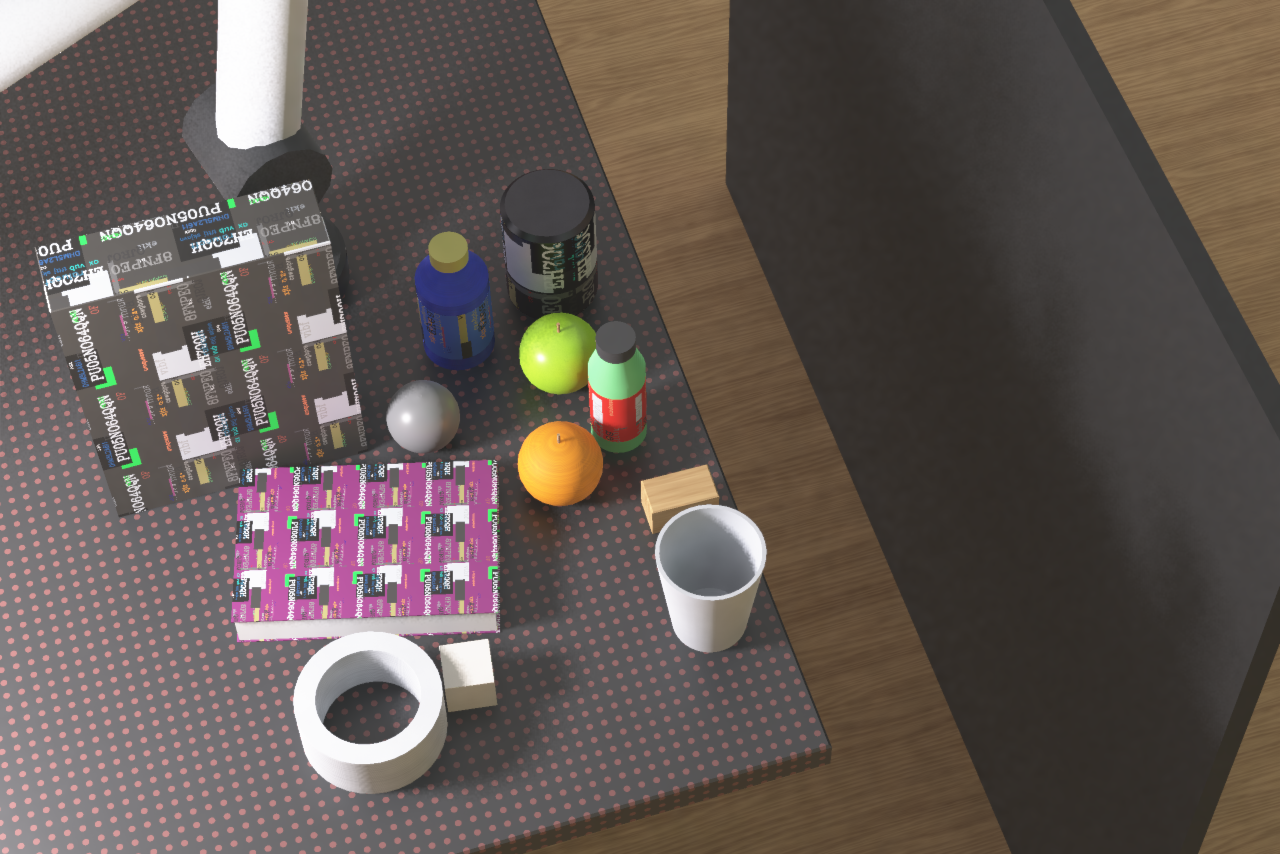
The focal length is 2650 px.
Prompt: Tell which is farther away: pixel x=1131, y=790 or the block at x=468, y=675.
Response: pixel x=1131, y=790

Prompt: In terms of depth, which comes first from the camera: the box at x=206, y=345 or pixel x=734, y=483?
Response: box at x=206, y=345

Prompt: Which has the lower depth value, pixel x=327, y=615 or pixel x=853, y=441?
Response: pixel x=327, y=615

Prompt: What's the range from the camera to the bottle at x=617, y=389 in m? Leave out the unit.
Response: 1.99

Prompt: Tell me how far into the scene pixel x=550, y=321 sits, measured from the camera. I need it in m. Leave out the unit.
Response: 2.07

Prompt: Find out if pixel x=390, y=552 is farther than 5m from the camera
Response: no

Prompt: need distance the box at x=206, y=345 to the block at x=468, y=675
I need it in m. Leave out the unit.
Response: 0.30

